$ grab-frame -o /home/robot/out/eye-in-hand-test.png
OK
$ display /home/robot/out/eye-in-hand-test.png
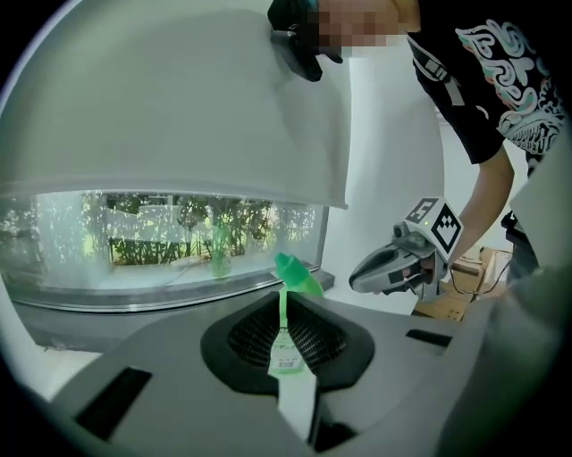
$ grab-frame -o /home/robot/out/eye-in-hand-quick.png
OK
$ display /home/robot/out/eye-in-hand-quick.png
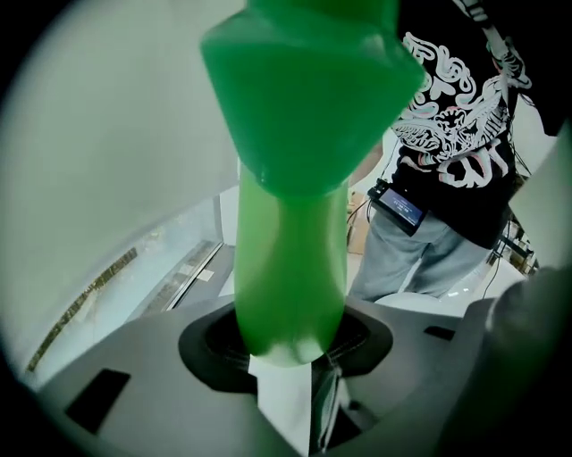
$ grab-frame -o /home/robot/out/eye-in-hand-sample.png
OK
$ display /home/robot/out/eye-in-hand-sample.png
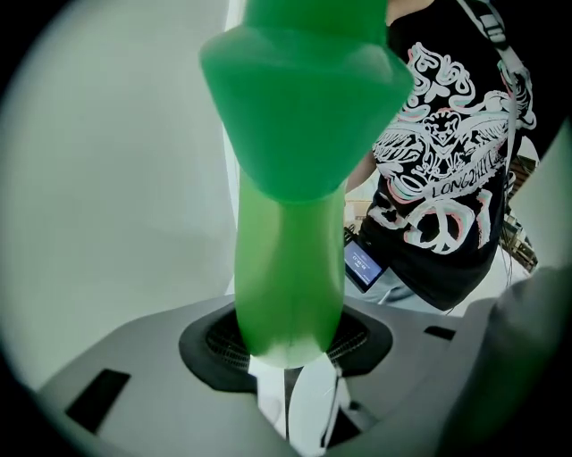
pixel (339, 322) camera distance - 7 cm
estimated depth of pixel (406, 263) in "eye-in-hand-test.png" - 14 cm
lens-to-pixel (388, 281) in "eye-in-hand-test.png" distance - 16 cm
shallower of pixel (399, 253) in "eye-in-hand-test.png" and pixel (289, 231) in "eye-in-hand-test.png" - pixel (399, 253) in "eye-in-hand-test.png"
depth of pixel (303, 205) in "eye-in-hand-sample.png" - 6 cm
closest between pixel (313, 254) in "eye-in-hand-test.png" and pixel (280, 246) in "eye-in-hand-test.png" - pixel (280, 246) in "eye-in-hand-test.png"
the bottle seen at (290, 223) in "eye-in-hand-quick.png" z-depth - 6 cm
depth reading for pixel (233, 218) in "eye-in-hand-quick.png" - 49 cm
